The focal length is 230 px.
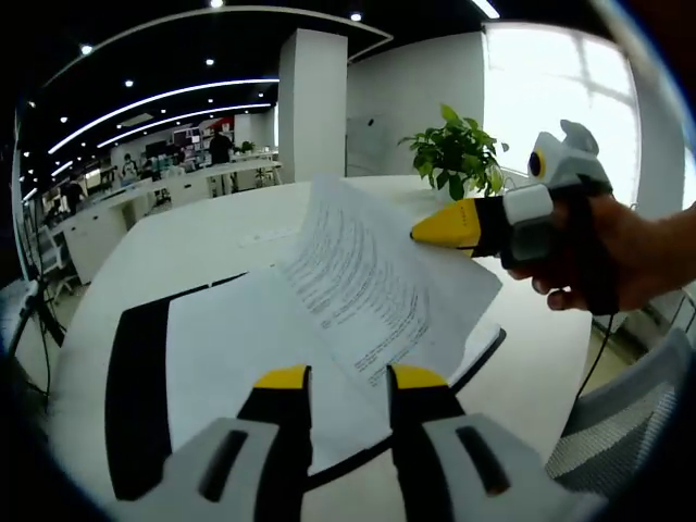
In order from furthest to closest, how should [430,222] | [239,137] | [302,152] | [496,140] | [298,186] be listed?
[239,137] → [302,152] → [298,186] → [496,140] → [430,222]

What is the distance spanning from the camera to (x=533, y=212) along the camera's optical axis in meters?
0.098

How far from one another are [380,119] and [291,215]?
9.923 ft

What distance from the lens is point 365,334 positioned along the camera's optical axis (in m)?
0.223

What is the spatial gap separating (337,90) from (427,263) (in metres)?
3.094

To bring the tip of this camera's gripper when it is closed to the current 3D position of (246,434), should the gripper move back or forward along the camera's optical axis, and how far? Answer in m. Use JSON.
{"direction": "back", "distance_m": 0.062}

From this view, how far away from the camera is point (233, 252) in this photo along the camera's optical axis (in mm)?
416

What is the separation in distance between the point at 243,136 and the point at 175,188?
5166mm

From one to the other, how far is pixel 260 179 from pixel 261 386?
517.3 cm

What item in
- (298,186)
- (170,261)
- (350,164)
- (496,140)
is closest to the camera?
(170,261)

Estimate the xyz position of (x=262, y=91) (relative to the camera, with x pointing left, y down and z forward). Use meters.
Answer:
(2.488, -4.811, 4.846)

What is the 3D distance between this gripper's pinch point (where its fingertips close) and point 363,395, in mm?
82

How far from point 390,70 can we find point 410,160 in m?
1.508

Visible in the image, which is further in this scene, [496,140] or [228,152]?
[228,152]

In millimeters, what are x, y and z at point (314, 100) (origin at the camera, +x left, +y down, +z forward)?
(428, -1948, 2263)

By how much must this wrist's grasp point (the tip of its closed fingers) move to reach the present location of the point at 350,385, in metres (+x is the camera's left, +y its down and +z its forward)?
(0.003, 0.053, 0.067)

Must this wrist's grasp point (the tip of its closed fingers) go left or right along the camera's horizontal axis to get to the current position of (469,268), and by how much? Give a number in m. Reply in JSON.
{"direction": "right", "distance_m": 0.075}

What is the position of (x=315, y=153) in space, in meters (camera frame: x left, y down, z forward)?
(0.429, -1.345, 2.636)

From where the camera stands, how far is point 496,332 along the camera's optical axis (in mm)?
225

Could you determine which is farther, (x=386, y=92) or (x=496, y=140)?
(x=386, y=92)

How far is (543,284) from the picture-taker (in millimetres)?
125

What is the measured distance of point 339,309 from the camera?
0.253m

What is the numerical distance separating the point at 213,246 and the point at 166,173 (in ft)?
18.093

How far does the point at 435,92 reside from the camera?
2.066 m

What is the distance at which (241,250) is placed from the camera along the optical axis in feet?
1.388

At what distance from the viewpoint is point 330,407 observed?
0.164m

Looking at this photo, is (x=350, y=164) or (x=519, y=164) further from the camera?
(x=350, y=164)
